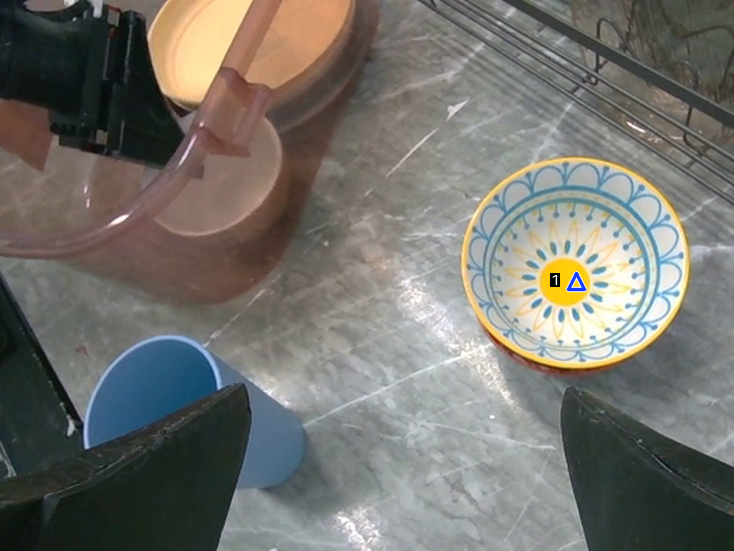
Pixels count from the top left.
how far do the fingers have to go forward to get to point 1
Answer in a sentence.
The approach depth from the fingertips to point 1 is about 167 mm.

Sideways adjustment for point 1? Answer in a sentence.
The arm's lateral step to align the jaws with point 1 is 102 mm to the right.

